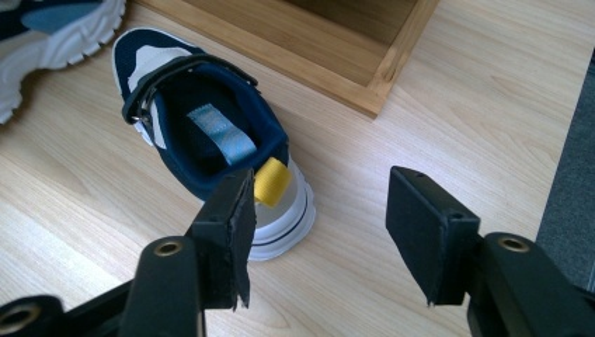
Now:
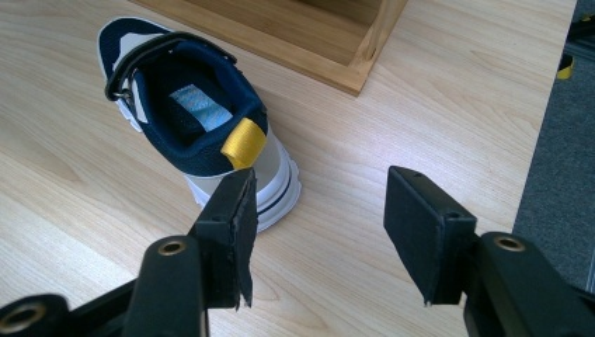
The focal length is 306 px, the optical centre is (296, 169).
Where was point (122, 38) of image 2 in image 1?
[139, 50]
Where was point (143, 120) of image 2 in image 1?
[162, 145]
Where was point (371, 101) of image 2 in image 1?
[388, 125]
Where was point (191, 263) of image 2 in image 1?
on the gripper
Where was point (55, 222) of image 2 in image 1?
[62, 236]
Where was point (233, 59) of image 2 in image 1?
[255, 82]
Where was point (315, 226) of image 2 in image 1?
[328, 253]
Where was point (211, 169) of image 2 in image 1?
hidden
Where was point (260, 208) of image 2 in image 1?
[278, 234]
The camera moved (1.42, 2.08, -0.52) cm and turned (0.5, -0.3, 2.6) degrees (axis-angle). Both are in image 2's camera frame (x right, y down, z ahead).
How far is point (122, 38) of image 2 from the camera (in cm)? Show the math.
Match in image 1: (139, 50)
Lens distortion: small
Without the rotation = (139, 50) rotated by (-0.5, 0.3, -2.6) degrees = (136, 61)
Shift in y = 61 − 38 = 23 px
Pixels from centre = 61 − 169 = -108 px
Depth = (focal length × move down − pixels from centre × move ahead) ÷ shift = (306 × 2.08 − (-108) × (-0.52)) ÷ 23 = (636.48 − 56.16) ÷ 23 = 580.32 ÷ 23 = 25.2 cm
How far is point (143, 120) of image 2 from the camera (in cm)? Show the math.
Match in image 1: (162, 145)
Lens distortion: small
Without the rotation = (162, 145) rotated by (-0.5, 0.3, -2.6) degrees = (163, 154)
Shift in y = 154 − 120 = 34 px
Pixels from centre = 154 − 169 = -15 px
Depth = (focal length × move down − pixels from centre × move ahead) ÷ shift = (306 × 2.08 − (-15) × (-0.52)) ÷ 34 = (636.48 − 7.8) ÷ 34 = 628.68 ÷ 34 = 18.5 cm
